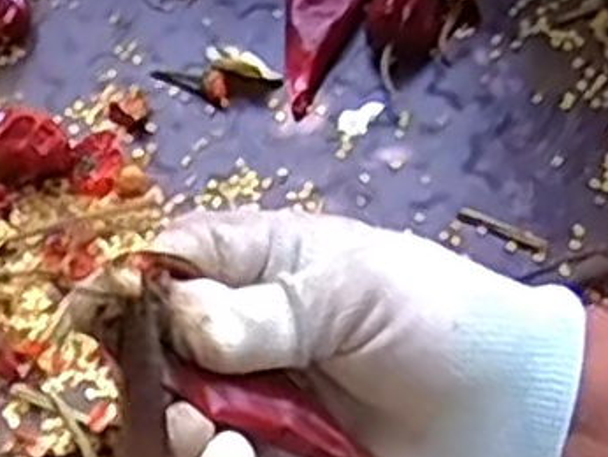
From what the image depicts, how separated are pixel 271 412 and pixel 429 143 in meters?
0.151

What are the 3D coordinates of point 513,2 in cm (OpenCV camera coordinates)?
(8.2, -8.8, 46.4)

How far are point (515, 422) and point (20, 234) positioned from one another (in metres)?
0.201

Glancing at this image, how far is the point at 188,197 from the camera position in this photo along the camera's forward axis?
437 millimetres

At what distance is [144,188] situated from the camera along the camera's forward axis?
43.9cm

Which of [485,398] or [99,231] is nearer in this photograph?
[485,398]

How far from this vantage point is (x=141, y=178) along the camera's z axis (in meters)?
0.438

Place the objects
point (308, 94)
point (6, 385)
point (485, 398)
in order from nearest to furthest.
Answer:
point (485, 398) < point (6, 385) < point (308, 94)

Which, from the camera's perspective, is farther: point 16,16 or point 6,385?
point 16,16

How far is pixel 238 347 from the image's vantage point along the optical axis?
0.315 m

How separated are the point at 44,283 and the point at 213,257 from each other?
10.9 cm

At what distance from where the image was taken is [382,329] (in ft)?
1.035

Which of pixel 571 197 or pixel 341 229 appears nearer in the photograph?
pixel 341 229

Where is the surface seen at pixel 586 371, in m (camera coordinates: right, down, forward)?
(0.077, 0.039, 0.328)

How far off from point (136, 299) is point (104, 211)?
0.146 m

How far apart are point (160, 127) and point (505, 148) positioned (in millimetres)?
130

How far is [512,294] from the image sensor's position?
0.336 m

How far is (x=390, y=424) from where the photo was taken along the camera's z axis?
333mm

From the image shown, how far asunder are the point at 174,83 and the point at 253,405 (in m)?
0.177

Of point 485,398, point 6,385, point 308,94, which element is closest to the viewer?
point 485,398

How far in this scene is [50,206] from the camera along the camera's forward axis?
439 mm

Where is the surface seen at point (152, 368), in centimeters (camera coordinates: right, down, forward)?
(-3.8, 3.5, 29.8)

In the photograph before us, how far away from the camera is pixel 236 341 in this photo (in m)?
0.314
